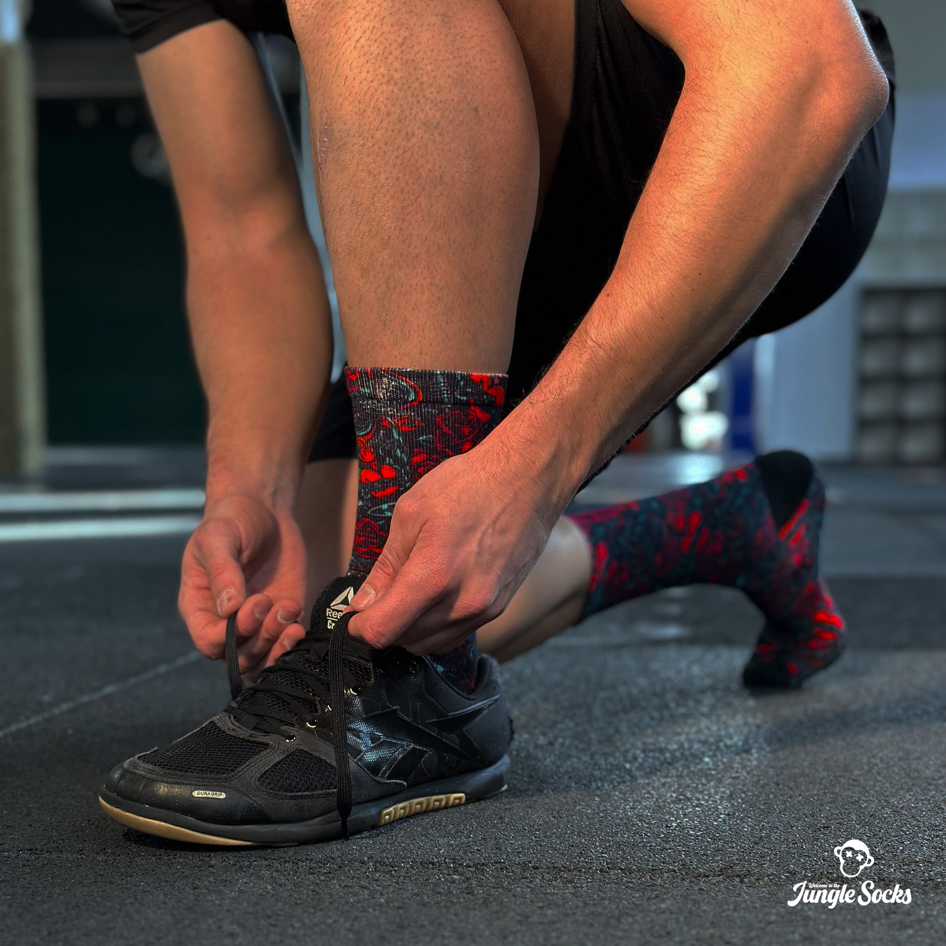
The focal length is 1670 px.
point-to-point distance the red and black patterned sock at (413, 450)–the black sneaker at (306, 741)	0.201 m.
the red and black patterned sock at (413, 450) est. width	0.086 m.
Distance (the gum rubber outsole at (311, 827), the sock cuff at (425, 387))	0.290 m.
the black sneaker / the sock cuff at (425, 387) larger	The black sneaker.
